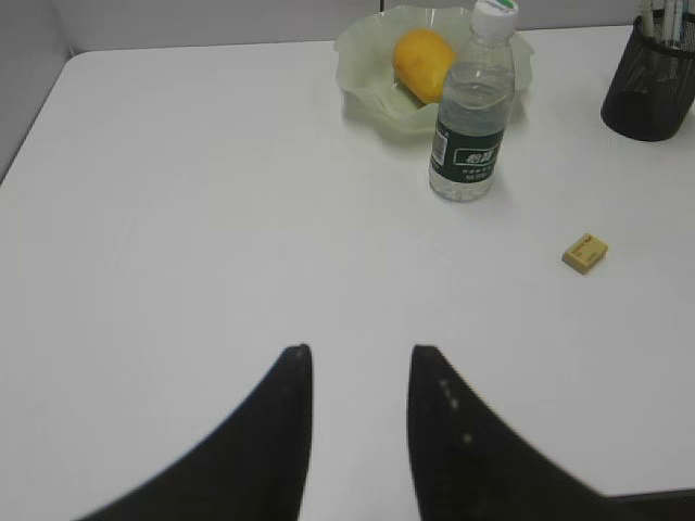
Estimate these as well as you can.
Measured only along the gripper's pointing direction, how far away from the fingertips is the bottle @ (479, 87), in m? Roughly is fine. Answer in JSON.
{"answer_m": 0.33}
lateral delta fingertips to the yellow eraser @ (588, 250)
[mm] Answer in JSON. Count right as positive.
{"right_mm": 192}
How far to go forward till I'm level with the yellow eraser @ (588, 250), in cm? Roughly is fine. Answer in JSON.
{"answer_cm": 31}
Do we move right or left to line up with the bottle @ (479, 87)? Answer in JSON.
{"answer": "right"}
